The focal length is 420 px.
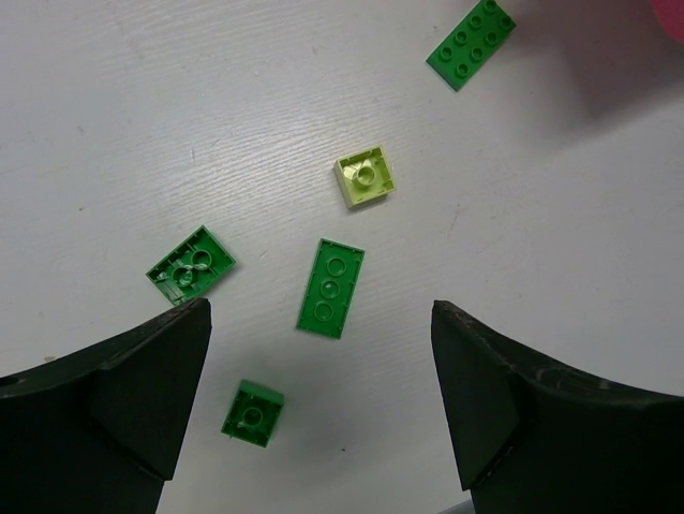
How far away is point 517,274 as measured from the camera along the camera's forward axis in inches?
12.58

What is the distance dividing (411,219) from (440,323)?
0.178 meters

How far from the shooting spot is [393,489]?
1.012ft

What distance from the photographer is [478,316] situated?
316mm

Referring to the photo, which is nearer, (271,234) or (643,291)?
(271,234)

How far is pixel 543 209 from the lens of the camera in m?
0.322

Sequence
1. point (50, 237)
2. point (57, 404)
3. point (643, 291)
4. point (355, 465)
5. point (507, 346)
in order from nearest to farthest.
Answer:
1. point (57, 404)
2. point (507, 346)
3. point (50, 237)
4. point (355, 465)
5. point (643, 291)

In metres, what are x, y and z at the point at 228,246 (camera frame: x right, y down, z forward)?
(-0.078, -0.007, 0.289)

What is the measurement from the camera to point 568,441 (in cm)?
6.2

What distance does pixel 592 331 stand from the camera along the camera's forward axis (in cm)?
32.9

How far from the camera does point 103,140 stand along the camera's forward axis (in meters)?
0.276

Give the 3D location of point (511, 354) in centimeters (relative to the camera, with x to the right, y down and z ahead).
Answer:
(3.8, 2.2, 9.4)

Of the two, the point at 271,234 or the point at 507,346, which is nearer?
the point at 507,346

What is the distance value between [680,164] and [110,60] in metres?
0.432

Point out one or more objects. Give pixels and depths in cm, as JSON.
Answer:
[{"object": "long dark green brick", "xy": [331, 288], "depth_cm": 29.3}, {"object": "small dark green brick", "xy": [253, 412], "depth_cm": 27.7}, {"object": "dark green plate", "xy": [471, 43], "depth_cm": 30.3}, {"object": "lime brick", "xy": [365, 176], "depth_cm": 29.1}, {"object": "flipped dark green brick", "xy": [191, 265], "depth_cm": 27.4}]

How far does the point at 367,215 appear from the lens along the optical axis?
11.91 inches

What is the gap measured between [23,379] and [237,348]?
217 mm

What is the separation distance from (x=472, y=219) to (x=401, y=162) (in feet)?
0.222
